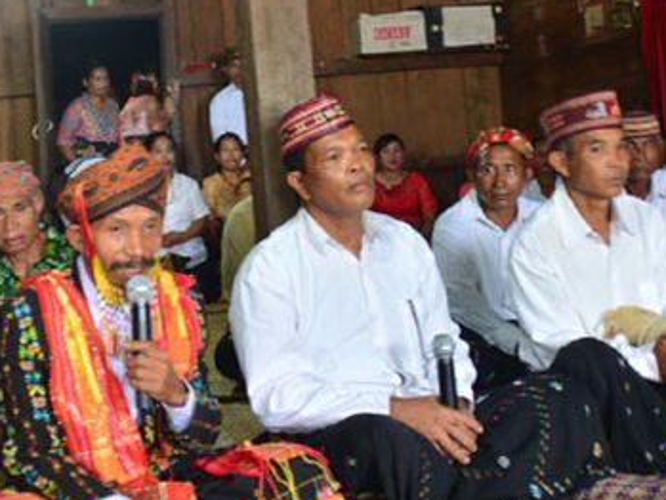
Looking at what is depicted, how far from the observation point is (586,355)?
3.03m

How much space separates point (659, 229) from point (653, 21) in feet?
15.0

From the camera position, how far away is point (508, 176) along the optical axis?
438 centimetres

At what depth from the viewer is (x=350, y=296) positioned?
303 centimetres

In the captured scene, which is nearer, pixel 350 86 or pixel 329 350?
pixel 329 350

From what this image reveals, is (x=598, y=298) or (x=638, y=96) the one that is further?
(x=638, y=96)

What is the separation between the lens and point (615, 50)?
27.2 feet

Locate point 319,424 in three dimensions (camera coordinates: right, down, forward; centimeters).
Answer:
(-3, 41, 281)

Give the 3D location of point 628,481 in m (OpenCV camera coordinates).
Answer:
(0.73, 0.57, 2.95)

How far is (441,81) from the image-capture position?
975 cm

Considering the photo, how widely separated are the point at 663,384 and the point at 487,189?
1409mm

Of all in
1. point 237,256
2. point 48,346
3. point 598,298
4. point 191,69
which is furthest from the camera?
point 191,69

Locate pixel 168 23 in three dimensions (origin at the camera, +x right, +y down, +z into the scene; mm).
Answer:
(-1248, -1722, 9255)

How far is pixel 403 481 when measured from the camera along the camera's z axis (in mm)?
2630

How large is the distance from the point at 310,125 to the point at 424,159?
21.7 ft

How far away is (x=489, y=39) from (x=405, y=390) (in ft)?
22.9

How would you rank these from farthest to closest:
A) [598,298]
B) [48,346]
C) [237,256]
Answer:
[237,256], [598,298], [48,346]

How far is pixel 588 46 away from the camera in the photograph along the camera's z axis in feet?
28.2

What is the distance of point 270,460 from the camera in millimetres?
2606

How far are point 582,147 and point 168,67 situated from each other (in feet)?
20.6

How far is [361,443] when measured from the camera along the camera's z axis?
2.66 metres

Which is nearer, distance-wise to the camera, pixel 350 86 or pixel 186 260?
pixel 186 260

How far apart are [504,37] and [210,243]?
315cm
